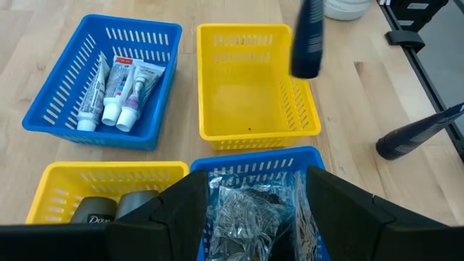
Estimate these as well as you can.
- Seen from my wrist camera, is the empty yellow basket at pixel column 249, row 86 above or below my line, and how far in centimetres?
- 0.7 cm up.
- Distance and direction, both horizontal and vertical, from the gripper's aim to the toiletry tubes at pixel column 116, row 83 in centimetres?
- 14.8 cm to the left, 1.7 cm up.
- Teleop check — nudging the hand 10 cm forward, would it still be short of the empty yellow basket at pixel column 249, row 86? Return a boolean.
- True
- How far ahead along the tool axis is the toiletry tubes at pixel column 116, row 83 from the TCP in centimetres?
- About 17.9 cm.
